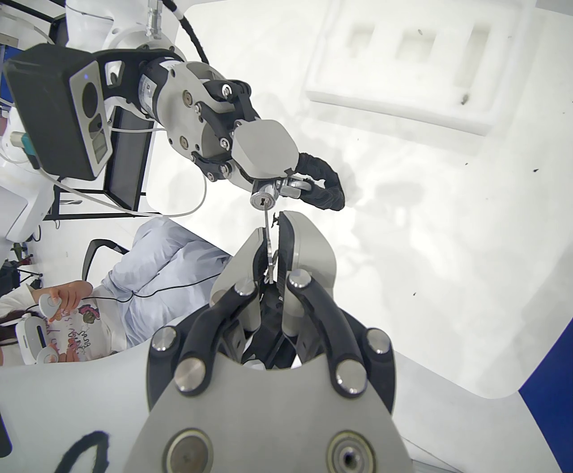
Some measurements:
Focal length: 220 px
Query: Okay, how far behind the spot at (360, 50) does the spot at (54, 273) sit (cm)? Use a full sentence.
Result: The range offset of the spot at (54, 273) beyond the spot at (360, 50) is 219.9 centimetres.
Query: What distance is there between the spot at (360, 50) and the spot at (128, 102) (cm)? Use a full sentence.
Result: The spot at (128, 102) lies at a distance from the spot at (360, 50) of about 37.0 centimetres.
Query: the spot at (128, 102) further from lens than the spot at (335, 249)
(yes/no)
Result: No
Query: Which is closer: the spot at (74, 344), the spot at (79, 216)? Use a full sentence.
Result: The nearer to the camera, of the spot at (74, 344) and the spot at (79, 216), is the spot at (74, 344).
